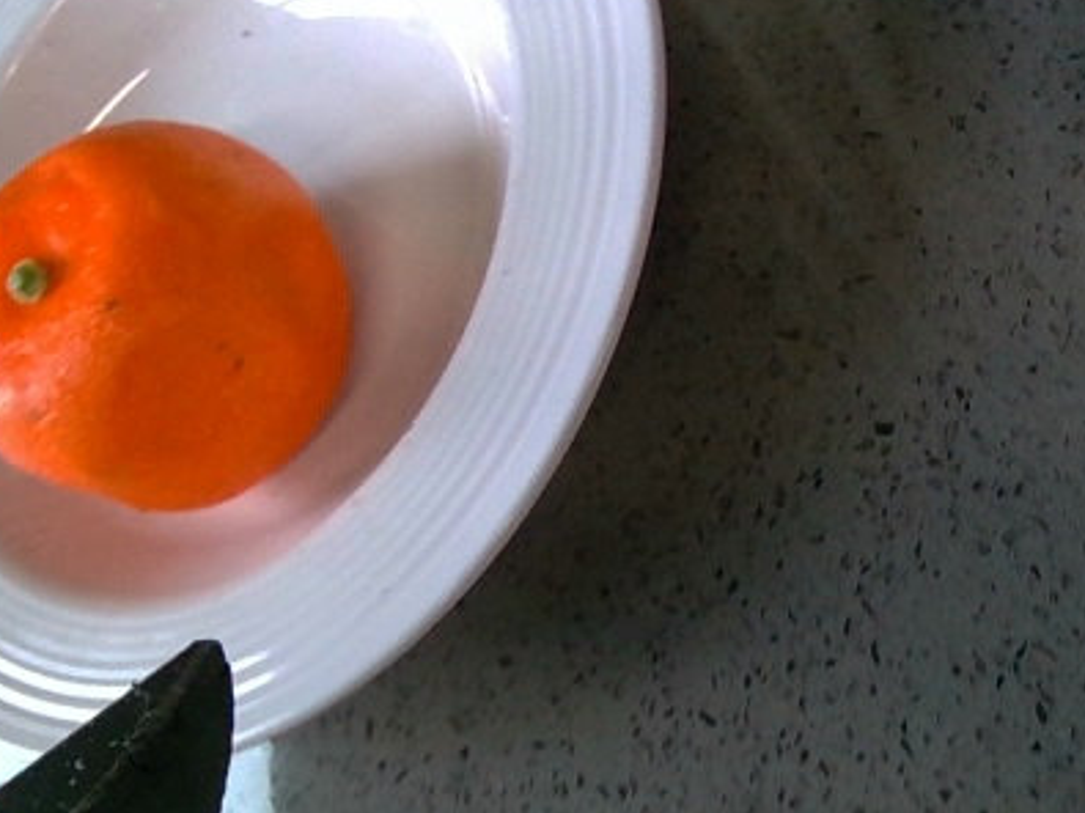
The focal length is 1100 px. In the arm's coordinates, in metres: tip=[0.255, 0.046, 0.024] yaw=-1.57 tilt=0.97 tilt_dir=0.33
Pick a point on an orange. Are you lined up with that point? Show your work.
Orange: pixel (146, 298)
Spot straight below the gripper: (871, 754)
Offset right in the image ≈ -0.101 m
Offset up in the image ≈ 0.069 m
Image right, in the arm's axes = (cos(yaw), sin(yaw)) = (cos(-1.57), sin(-1.57)) = (0.001, -1.000)
Image up, in the arm's axes = (-sin(yaw), cos(yaw)) = (1.000, 0.001)
Move = offset right * image right + offset up * image up = -0.101 * (0.001, -1.000) + 0.069 * (1.000, 0.001) = (0.069, 0.101) m
Target = tip + move = (0.255, 0.046) + (0.069, 0.101) = (0.324, 0.147) m
Length of the move = sqrt(0.069^2 + 0.101^2) = 0.122 m
Lined up (within 0.02 m)? 0.122 >= 0.02, so no
